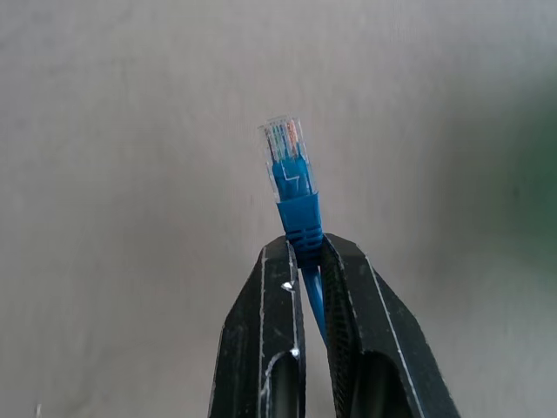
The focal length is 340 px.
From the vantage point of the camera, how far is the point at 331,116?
4.79 inches

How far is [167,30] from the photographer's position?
11.8cm

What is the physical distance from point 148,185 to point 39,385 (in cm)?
8.0

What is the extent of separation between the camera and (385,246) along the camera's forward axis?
123 millimetres

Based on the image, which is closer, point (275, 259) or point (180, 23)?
point (275, 259)

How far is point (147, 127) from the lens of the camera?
0.391 feet

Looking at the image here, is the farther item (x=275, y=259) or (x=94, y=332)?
(x=94, y=332)

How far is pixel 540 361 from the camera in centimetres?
12.7

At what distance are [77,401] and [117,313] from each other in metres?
0.035

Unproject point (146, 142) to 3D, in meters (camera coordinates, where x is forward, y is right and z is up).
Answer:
(0.119, -0.044, 0.023)

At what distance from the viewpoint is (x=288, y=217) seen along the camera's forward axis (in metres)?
0.092

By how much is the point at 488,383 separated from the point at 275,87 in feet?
0.438

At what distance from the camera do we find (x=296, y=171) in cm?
9.4

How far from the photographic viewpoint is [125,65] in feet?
0.386

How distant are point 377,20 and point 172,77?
75 millimetres

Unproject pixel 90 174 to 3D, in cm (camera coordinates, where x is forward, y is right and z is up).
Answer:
(11.9, -6.4, 1.2)

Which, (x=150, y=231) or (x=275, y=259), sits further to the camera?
(x=150, y=231)
